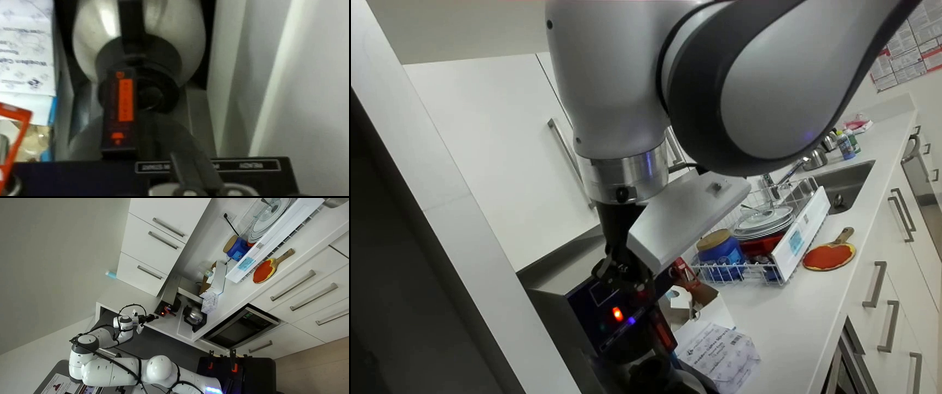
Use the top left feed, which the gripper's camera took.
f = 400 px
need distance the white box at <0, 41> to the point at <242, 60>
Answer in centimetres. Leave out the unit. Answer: 35.1
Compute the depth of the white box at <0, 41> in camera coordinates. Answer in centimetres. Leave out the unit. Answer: 51.5
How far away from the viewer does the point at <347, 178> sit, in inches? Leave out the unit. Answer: 13.6
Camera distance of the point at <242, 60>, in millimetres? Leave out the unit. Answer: 622
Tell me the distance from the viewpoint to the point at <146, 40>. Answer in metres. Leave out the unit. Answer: 0.432
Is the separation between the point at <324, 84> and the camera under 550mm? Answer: Yes.
